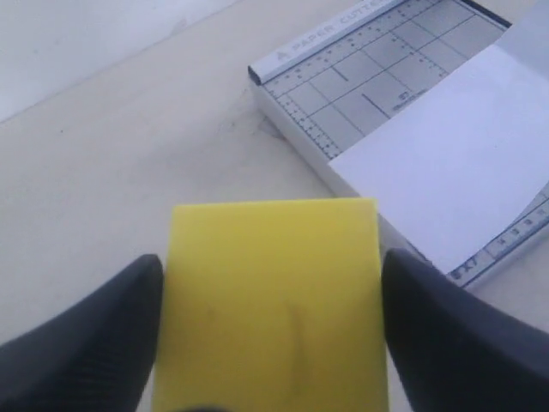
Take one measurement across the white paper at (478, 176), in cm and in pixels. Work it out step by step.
Physical size ≈ 10.4 cm
Edge pixels: (421, 98), (512, 222)
Apparent size = √((512 - 421)² + (222 - 98)²) = 154 px
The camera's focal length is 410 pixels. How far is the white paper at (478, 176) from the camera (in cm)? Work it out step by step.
Distance = focal length × physical size / apparent size = 410 × 10.4 / 154 = 27.7 cm
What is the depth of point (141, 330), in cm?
10.2
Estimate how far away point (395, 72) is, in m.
0.311
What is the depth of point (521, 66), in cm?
29.4
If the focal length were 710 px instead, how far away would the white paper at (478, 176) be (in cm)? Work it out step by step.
Distance = focal length × physical size / apparent size = 710 × 10.4 / 154 = 47.9 cm
